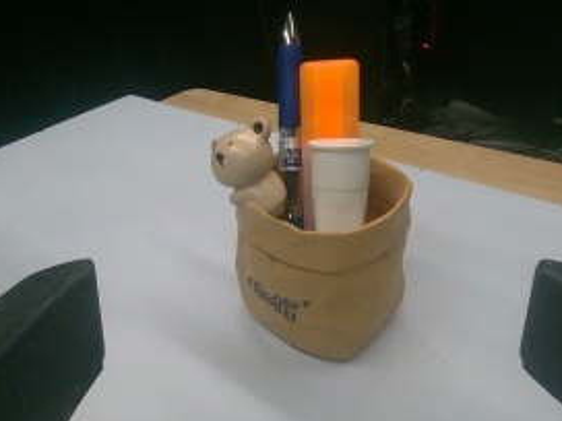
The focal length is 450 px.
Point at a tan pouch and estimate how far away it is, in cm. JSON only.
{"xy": [321, 279], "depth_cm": 18.3}
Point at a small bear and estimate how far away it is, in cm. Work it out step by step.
Location: (242, 153)
Endpoints: (217, 180), (273, 165)
Span in pixels = √((273 - 217)² + (180 - 165)²) = 58 px
Real span ≈ 2.4 cm
Distance = focal length × real span / span in pixels = 450 × 2.4 / 58 = 18.6 cm
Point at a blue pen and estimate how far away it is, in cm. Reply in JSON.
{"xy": [290, 48], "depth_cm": 20.9}
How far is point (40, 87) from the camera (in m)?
0.931
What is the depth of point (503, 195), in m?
0.313
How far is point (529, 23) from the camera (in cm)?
145.4
